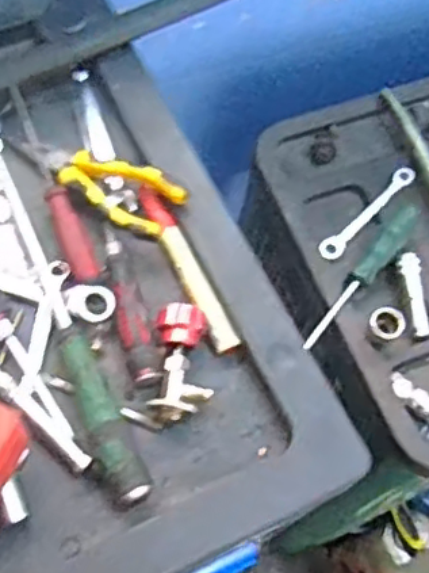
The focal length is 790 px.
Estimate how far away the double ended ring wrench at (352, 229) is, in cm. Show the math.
Edges: (321, 257), (413, 170)
Actual size across the line of sight: about 12.8 cm
Size in pixels = sqrt((413 - 321)^2 + (257 - 170)^2) = 127 px
Depth = focal length * actual size / size in pixels = 790 * 12.8 / 127 = 79.6 cm
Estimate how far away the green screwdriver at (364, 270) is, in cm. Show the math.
Edges: (413, 203), (308, 351)
Actual size across the line of sight: about 17.3 cm
Size in pixels = sqrt((413 - 308)^2 + (351 - 203)^2) = 181 px
Depth = focal length * actual size / size in pixels = 790 * 17.3 / 181 = 75.5 cm
